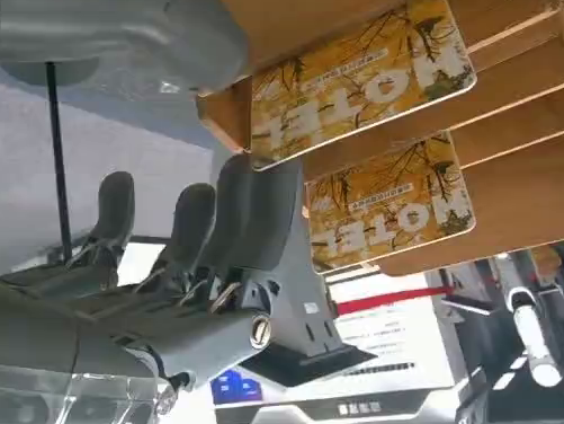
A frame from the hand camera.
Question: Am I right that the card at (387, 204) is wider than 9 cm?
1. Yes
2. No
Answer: 2.

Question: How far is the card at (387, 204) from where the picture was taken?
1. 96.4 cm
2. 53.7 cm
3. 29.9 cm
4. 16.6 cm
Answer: 4.

